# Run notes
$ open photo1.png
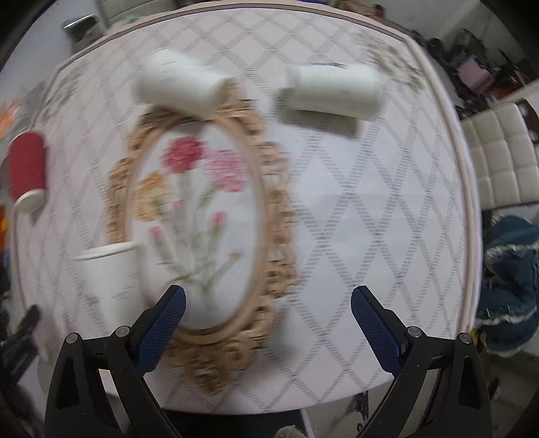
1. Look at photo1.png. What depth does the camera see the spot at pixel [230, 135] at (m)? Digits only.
0.204
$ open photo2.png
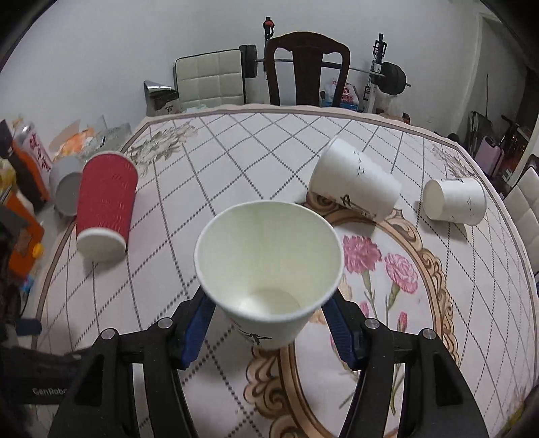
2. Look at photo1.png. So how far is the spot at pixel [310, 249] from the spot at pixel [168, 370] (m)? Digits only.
0.223
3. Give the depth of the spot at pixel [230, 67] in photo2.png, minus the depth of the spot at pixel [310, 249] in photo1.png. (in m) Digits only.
0.657
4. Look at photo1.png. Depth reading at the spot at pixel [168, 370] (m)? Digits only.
0.186
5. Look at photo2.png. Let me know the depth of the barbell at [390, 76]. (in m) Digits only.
1.186
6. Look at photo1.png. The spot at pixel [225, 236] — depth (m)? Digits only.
0.199
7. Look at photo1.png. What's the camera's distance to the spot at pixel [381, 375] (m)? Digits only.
0.208
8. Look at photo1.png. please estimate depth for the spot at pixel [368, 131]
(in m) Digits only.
0.219
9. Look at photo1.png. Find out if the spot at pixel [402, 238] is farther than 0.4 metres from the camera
no
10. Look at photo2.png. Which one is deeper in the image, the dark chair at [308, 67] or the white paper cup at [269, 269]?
dark chair
